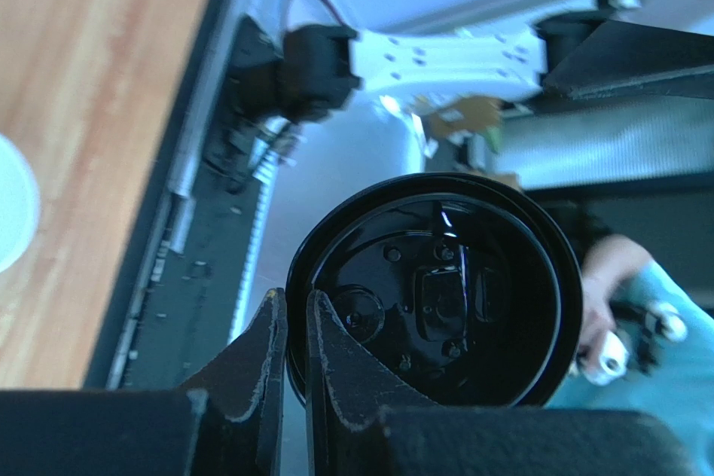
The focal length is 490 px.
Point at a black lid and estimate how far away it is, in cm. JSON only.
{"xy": [438, 257], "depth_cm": 16.2}
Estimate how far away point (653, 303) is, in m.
0.998
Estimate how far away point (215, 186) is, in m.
0.525
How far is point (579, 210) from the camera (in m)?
4.076
